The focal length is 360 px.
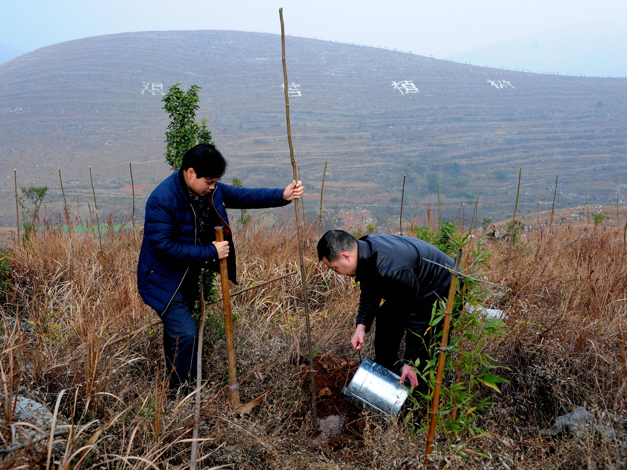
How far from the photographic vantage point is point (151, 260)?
214 centimetres

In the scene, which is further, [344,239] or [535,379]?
[535,379]

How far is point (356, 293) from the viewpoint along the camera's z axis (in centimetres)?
387

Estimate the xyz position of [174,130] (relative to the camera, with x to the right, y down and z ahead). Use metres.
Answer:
(-0.95, -0.71, 2.41)

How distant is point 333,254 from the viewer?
2082mm

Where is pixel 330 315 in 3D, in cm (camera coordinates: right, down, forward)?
(17, 79, 353)

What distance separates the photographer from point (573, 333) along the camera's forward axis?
278 cm

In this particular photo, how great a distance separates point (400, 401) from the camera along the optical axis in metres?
2.11

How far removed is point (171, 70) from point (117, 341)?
45900mm

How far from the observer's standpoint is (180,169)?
2.11 meters

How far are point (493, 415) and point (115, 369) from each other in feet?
7.49

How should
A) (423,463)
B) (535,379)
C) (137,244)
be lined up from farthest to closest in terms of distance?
1. (137,244)
2. (535,379)
3. (423,463)

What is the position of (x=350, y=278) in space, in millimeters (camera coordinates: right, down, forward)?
(415, 492, 4058)

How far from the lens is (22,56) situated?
42081 mm

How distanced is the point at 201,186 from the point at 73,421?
1.28 m

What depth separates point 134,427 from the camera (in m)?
1.75

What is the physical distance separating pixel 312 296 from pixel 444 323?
278 cm

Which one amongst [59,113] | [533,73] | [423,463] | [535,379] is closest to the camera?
[423,463]

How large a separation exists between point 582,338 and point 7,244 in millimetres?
6883

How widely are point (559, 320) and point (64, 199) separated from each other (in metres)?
5.66

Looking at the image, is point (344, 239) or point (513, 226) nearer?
point (344, 239)

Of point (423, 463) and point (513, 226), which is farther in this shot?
point (513, 226)

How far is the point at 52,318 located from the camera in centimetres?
309
